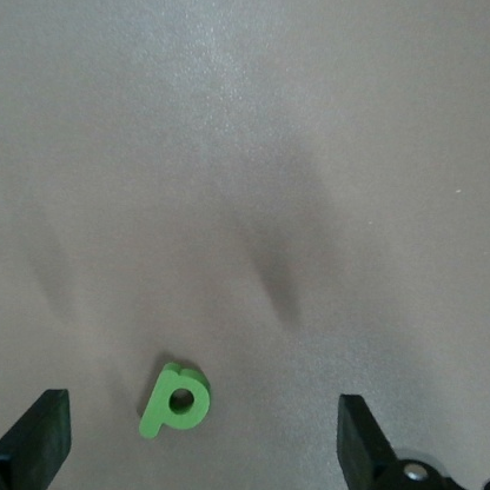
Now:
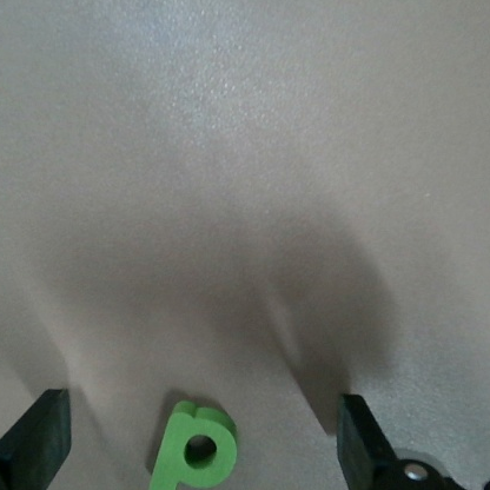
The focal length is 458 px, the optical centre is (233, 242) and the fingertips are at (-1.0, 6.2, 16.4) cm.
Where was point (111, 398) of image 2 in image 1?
[114, 356]
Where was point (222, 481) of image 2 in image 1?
[195, 425]
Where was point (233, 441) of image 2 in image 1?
[207, 395]
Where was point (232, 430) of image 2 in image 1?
[207, 387]
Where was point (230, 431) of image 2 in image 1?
[206, 388]
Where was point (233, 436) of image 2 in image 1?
[207, 392]
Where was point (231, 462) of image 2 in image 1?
[204, 411]
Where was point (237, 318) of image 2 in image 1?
[219, 303]
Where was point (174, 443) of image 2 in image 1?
[162, 393]
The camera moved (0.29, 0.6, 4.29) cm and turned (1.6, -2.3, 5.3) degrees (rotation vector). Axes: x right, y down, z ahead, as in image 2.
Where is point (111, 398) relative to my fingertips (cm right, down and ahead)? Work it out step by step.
In image 1: (114, 356)
Lens distortion: small
Without the rotation = (114, 356) rotated by (-1.6, 2.3, -5.3) degrees = (144, 378)
Disparity in x = 144 - 111 = 33 px
Pixels from centre = 144 - 233 = -89 px
Depth = (focal length · move right - pixels from centre · move ahead) / disparity = (458 · 0.29 - (-89) · 4.29) / 33 = (132.82 - (-381.81)) / 33 = 514.63 / 33 = 15.6 cm
Right of the camera = (x - centre x) · depth / focal length = (111 - 233) · 15.6 / 458 = -4.2 cm
Down from the camera = (y - centre y) · depth / focal length = (398 - 242) · 15.6 / 458 = 5.3 cm
From the fingertips = (right, down, depth) - fingertips = (-4.2, 5.3, 15.6) - (-1.0, 6.2, 16.4) = (-3.2, -0.9, -0.8) cm
Would closing now pinch that exact spot? maybe
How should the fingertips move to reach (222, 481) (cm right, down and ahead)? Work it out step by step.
In image 1: (195, 425)
Lens distortion: small
Without the rotation = (195, 425) rotated by (-1.6, 2.3, -5.3) degrees = (231, 442)
Disparity in y = 442 - 481 = -39 px
Pixels from centre = 442 - 242 = 200 px
Depth = (focal length · move down - pixels from centre · move ahead) / disparity = (458 · 0.6 - 200 · 4.29) / (-39) = (274.8 - 858) / (-39) = -583.2 / (-39) = 15.0 cm
Right of the camera = (x - centre x) · depth / focal length = (222 - 233) · 15.0 / 458 = -0.4 cm
Down from the camera = (y - centre y) · depth / focal length = (481 - 242) · 15.0 / 458 = 7.8 cm
From the fingertips = (right, down, depth) - fingertips = (-0.4, 7.8, 15.0) - (-1.0, 6.2, 16.4) = (0.6, 1.6, -1.4) cm
Would closing now pinch that exact spot? maybe
